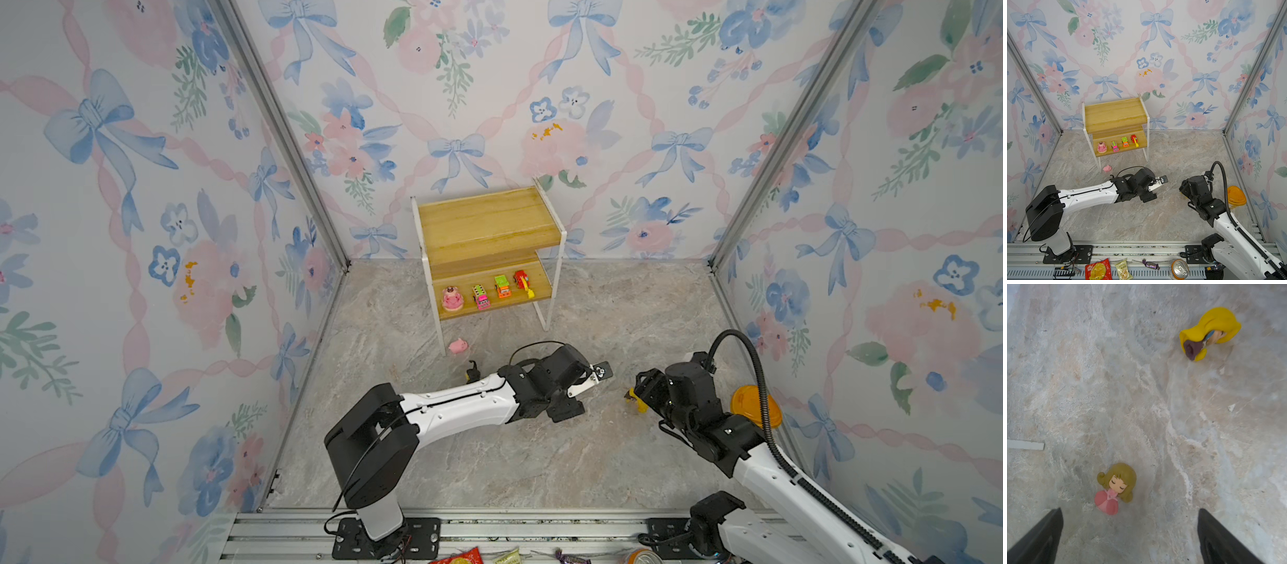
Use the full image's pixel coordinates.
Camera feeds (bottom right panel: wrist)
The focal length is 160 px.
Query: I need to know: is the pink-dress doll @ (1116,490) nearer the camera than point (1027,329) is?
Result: Yes
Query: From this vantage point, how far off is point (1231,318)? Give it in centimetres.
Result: 17.3
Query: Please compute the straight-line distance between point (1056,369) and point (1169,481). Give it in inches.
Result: 10.6
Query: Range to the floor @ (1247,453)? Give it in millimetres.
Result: 176
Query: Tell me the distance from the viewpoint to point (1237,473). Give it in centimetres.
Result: 17.5
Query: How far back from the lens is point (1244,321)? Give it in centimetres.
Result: 20.0
